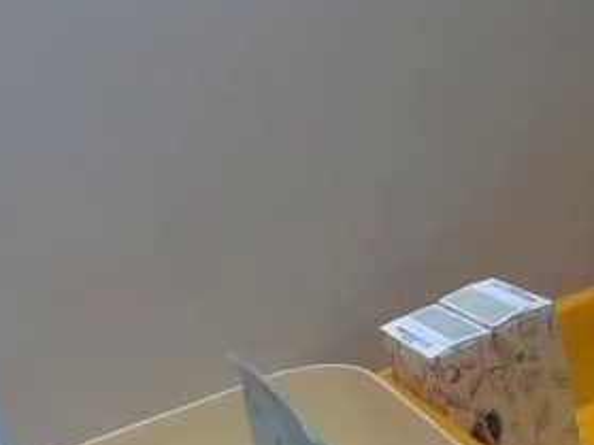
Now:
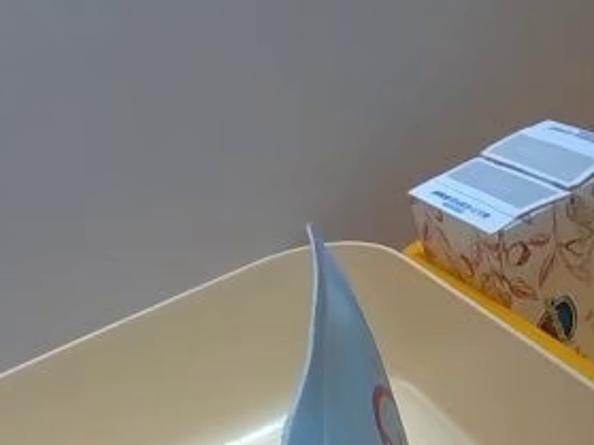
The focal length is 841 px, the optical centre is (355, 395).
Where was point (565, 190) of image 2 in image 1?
[488, 329]
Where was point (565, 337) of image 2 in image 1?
[493, 442]
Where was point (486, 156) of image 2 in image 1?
[441, 303]
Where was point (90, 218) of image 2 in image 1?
[140, 337]
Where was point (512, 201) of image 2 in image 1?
[449, 335]
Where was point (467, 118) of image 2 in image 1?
[436, 274]
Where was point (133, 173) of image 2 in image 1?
[174, 305]
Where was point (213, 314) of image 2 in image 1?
[229, 415]
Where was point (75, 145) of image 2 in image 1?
[134, 284]
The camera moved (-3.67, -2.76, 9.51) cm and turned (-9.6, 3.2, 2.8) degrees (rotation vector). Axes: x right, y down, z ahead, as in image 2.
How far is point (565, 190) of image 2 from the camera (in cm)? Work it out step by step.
Match in image 1: (488, 329)
Lens distortion: small
With the camera's turn undone = (488, 329) rotated by (9.6, -3.2, -2.8) degrees = (436, 180)
Disparity in x = 436 - 565 = -129 px
Pixels from centre = 436 - 355 = 81 px
Depth = (focal length · move right - pixels from centre · move ahead) / disparity = (841 · (-3.67) - 81 · 9.51) / (-129) = (-3086.47 - 770.31) / (-129) = -3856.78 / (-129) = 29.9 cm
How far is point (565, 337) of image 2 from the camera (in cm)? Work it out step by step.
Match in image 1: (493, 442)
Lens distortion: small
With the camera's turn undone = (493, 442) rotated by (9.6, -3.2, -2.8) degrees = (444, 295)
Disparity in x = 444 - 565 = -121 px
Pixels from centre = 444 - 355 = 89 px
Depth = (focal length · move right - pixels from centre · move ahead) / disparity = (841 · (-3.67) - 89 · 9.51) / (-121) = (-3086.47 - 846.39) / (-121) = -3932.86 / (-121) = 32.5 cm
